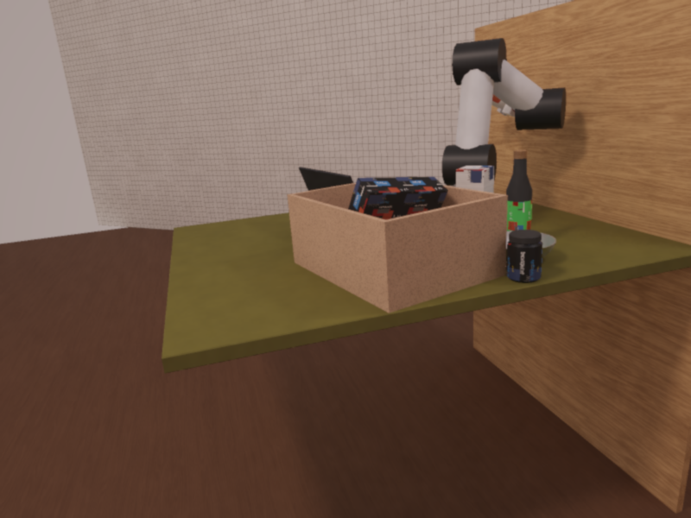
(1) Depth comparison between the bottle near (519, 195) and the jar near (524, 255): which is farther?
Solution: the bottle
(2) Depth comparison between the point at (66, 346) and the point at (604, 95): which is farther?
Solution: the point at (66, 346)
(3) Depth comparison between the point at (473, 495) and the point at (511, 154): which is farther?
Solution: the point at (511, 154)
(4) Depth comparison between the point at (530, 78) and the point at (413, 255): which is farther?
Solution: the point at (530, 78)
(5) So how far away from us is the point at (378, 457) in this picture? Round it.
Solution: 1.6 meters
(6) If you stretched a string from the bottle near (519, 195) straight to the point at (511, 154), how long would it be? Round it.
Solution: 0.6 meters
